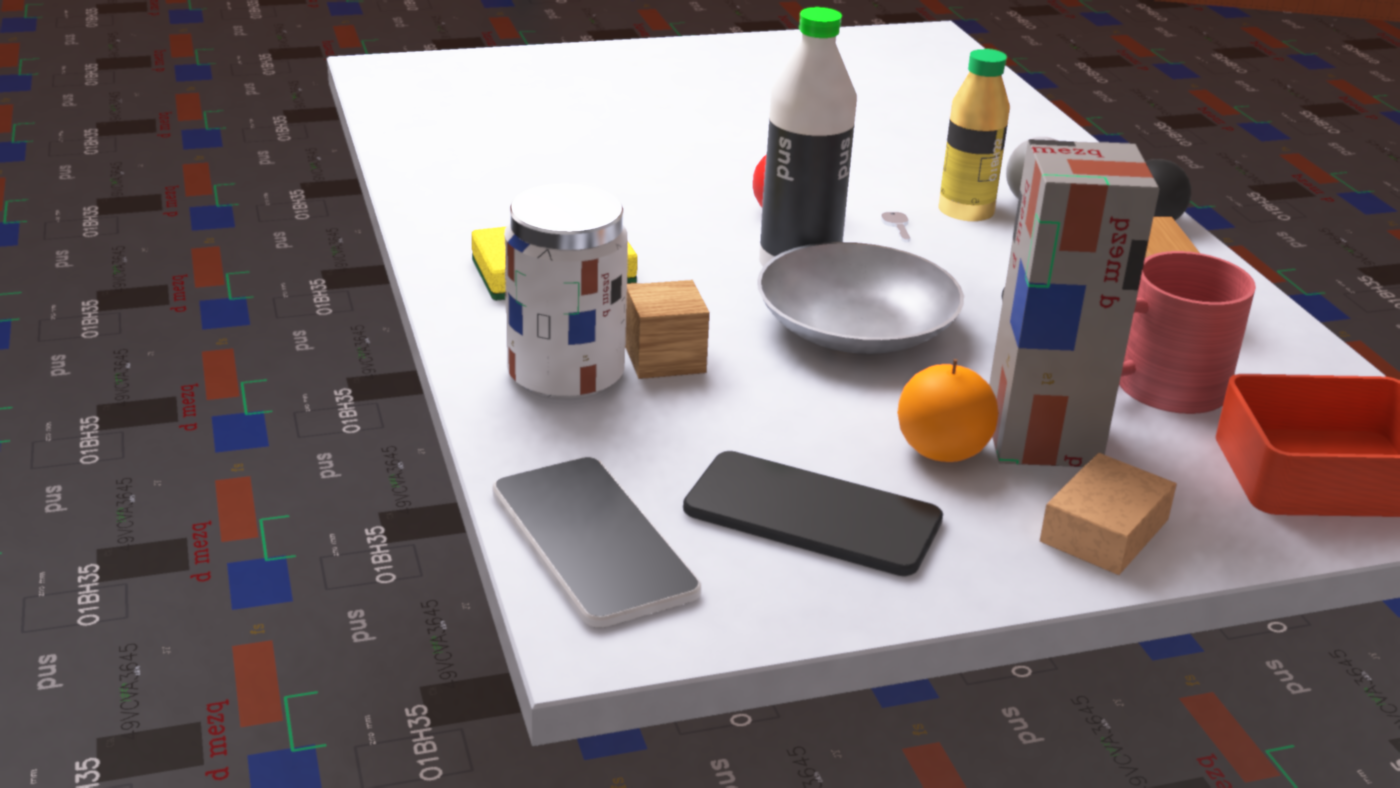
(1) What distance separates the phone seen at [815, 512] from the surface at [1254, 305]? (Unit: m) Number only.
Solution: 0.48
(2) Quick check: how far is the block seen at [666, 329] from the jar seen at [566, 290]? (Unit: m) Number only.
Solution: 0.09
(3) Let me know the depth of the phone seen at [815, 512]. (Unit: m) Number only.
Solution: 1.04
